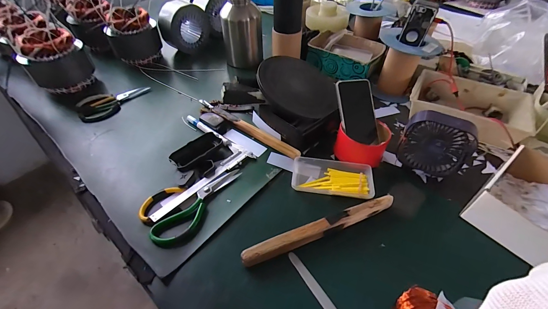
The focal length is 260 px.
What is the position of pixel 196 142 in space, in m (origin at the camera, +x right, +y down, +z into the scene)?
(-0.172, -0.026, 0.571)

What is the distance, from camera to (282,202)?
48.6 centimetres

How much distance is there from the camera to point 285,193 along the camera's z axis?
500 mm

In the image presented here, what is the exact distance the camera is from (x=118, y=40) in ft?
2.719

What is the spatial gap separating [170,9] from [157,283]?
835mm

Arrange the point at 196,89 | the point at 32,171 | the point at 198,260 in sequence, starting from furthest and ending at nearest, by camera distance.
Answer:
1. the point at 32,171
2. the point at 196,89
3. the point at 198,260

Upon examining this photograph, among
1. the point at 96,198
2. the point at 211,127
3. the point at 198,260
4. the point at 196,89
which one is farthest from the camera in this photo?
the point at 196,89

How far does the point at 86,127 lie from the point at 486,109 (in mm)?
1014

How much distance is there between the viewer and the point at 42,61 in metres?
0.682

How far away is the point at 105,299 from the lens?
1.127 meters

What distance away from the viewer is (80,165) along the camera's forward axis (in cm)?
54.9

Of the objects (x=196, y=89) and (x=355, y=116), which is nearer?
(x=355, y=116)

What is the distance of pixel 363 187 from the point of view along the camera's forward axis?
0.495 metres

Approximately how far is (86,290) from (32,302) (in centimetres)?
18.5

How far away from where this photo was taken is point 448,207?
479 millimetres

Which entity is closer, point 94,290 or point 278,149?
point 278,149

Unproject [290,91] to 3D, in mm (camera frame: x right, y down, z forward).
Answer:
(38, -144, 585)

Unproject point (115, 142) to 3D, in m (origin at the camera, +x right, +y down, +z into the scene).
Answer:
(-0.391, -0.028, 0.631)

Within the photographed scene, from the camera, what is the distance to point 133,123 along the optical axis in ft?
2.248

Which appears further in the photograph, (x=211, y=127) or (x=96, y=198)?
(x=211, y=127)

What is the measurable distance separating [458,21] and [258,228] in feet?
4.062

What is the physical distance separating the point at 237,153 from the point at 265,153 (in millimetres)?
62

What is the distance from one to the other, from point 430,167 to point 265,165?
34.0cm
